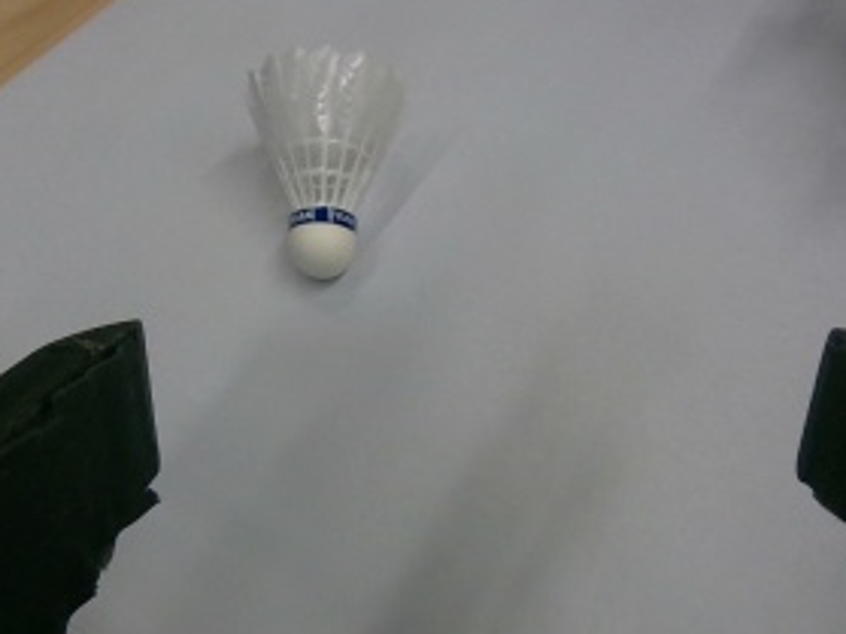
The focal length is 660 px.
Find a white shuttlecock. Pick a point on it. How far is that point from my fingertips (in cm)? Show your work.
Where the fingertips would meet: pixel (471, 368), depth ≈ 11.4 cm
White shuttlecock: pixel (322, 101), depth ≈ 24.5 cm
Forward = object depth - fingertip depth = 24.5 - 11.4 = 13.1 cm
Right of the fingertips ≈ -4.4 cm
Down from the fingertips ≈ -9.1 cm
Straight-line distance = √(forward² + right² + down²) = √(13.1² + (-4.4)² + (-9.1)²) = 16.5 cm
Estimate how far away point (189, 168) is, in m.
0.29
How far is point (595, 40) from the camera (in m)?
0.32
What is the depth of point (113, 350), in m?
0.08
